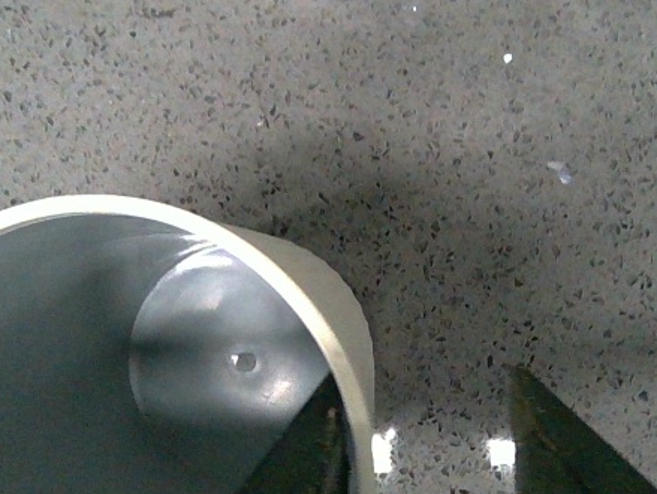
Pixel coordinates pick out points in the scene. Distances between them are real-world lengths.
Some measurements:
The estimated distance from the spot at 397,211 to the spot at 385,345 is 0.040 m.
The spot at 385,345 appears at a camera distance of 0.177 m.
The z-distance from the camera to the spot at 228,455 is 0.180 m.
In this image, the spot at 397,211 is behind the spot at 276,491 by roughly 0.109 m.
